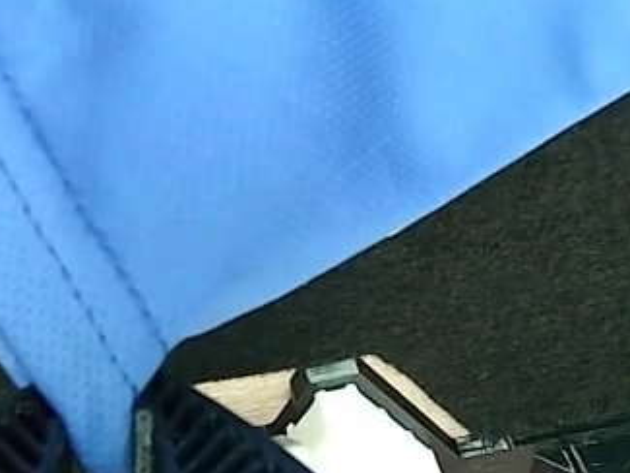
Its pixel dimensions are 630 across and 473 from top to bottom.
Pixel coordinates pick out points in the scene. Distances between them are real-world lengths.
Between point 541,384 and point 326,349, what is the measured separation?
6.3 cm

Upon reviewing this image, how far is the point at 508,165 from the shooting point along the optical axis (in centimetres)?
18.2

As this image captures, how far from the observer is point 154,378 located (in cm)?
12.9

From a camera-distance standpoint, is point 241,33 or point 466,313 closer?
point 241,33

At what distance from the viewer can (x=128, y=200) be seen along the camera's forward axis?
147 millimetres

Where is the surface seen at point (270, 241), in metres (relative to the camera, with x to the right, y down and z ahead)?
(-0.008, 0.001, 0.159)

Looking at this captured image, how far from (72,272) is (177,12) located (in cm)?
4.3

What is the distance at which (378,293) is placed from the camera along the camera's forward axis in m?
0.20

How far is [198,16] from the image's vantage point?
0.441ft

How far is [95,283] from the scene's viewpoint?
124mm

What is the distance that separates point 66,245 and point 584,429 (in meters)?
0.18

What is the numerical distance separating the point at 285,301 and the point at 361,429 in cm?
5.0

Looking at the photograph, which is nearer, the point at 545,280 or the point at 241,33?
the point at 241,33

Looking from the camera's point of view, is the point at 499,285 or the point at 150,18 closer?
the point at 150,18

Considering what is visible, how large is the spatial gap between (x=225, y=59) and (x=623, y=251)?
0.11 meters

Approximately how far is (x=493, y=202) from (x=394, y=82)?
5.0 centimetres

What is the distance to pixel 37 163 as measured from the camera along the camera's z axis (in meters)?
0.12

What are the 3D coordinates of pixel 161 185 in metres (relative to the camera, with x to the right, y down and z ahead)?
(-0.026, -0.009, 0.148)

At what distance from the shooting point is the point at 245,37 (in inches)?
5.44

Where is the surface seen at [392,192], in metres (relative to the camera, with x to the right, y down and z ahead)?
(0.013, -0.008, 0.159)

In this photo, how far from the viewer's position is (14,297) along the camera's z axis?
0.12 metres
